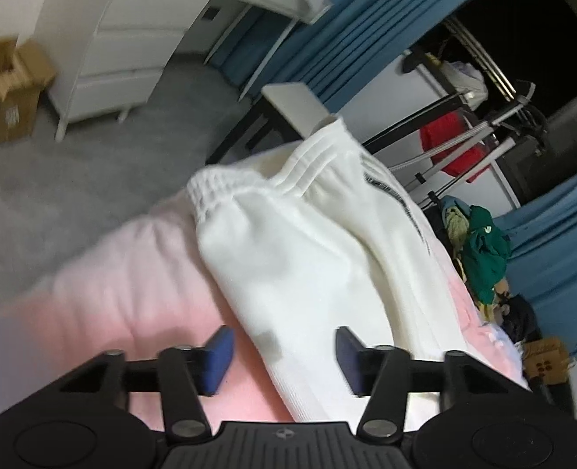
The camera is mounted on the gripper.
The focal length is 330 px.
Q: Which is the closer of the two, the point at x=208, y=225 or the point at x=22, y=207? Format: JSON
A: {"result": "point at x=208, y=225"}
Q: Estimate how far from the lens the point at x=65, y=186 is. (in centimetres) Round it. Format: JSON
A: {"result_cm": 87}
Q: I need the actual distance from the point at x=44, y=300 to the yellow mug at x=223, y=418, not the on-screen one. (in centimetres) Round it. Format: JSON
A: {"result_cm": null}
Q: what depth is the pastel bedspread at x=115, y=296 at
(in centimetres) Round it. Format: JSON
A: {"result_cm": 21}
